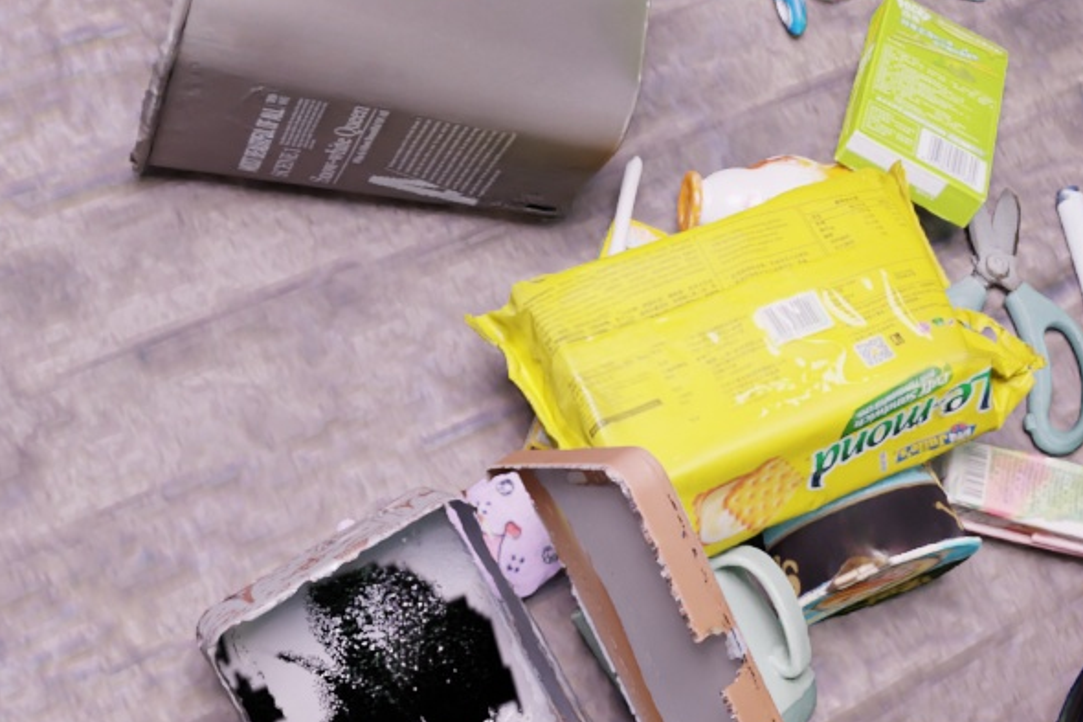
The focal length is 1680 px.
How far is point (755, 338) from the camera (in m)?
0.786
